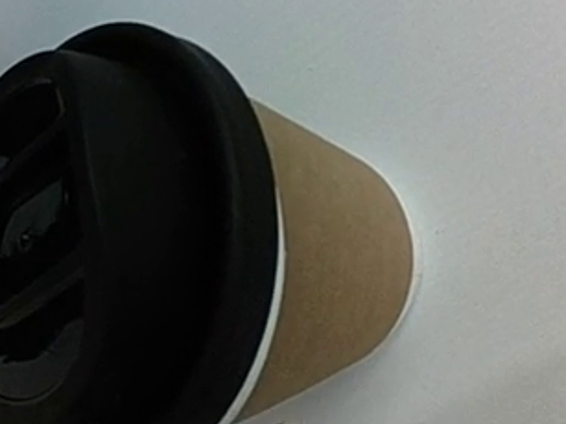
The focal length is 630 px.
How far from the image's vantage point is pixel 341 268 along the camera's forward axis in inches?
5.32

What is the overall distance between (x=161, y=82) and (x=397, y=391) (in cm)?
11.7

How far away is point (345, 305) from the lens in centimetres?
13.9

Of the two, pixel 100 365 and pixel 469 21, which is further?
pixel 469 21

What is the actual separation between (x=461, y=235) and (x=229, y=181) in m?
0.092

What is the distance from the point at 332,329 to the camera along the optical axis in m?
0.136

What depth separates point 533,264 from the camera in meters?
0.158

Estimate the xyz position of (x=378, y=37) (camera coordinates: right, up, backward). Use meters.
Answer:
(0.031, 0.053, -0.189)

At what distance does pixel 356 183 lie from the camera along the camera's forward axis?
0.510 feet

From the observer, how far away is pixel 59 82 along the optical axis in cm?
9.7

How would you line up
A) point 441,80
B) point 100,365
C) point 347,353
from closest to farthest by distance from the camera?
point 100,365, point 347,353, point 441,80

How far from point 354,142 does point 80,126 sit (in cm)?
11.3

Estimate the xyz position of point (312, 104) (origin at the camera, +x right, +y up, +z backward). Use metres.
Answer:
(0.010, 0.035, -0.201)

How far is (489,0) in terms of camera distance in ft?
0.551

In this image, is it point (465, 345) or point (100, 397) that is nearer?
point (100, 397)

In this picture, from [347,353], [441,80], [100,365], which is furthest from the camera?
[441,80]

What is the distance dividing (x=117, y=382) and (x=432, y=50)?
132 mm

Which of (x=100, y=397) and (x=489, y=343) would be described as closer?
(x=100, y=397)

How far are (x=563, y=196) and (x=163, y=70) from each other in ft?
0.355

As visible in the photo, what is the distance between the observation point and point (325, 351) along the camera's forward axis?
0.451 feet

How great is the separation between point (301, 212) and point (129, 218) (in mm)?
38

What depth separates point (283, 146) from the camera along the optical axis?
0.123m

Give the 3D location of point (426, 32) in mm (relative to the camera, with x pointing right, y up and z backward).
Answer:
(44, 52, -180)
